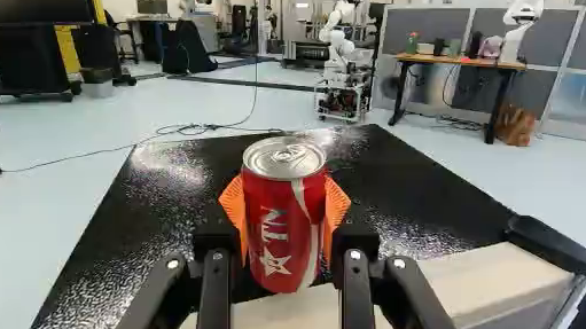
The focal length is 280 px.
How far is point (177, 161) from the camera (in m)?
0.439
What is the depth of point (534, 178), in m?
2.016
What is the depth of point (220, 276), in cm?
11.7
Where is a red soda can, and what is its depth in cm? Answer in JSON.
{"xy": [283, 169], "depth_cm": 17.0}
